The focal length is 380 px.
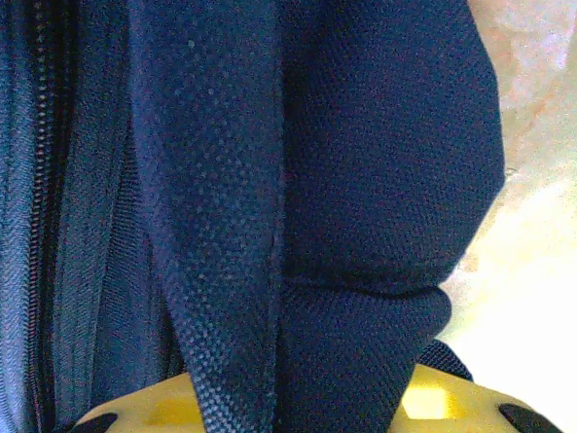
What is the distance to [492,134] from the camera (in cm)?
8.1

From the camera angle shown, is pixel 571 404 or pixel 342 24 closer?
pixel 342 24

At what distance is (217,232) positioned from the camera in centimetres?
5.4

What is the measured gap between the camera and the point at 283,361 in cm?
5.9

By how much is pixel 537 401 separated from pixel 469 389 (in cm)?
8.3

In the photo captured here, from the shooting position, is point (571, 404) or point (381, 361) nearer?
point (381, 361)

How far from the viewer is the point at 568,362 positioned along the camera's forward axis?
0.114m

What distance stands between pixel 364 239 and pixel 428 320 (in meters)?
0.019

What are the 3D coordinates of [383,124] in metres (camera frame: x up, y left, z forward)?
(0.018, -0.018, 0.073)

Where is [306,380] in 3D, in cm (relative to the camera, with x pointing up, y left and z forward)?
(-2.5, -0.3, 5.8)

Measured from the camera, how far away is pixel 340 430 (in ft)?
0.185

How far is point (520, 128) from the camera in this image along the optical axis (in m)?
0.102

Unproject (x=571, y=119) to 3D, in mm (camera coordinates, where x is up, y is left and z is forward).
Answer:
(25, -73, 95)

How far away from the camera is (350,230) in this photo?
0.222ft

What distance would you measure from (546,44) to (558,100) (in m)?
0.014

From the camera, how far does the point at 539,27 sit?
9.2 cm

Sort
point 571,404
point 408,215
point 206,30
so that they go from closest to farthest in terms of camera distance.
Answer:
point 206,30 < point 408,215 < point 571,404

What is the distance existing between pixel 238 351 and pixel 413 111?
0.179ft

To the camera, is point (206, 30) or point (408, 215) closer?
point (206, 30)

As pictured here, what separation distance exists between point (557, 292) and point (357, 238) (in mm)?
82

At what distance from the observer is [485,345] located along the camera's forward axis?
0.128 meters

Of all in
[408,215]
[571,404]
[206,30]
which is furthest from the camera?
[571,404]

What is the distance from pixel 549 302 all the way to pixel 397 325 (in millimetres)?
78
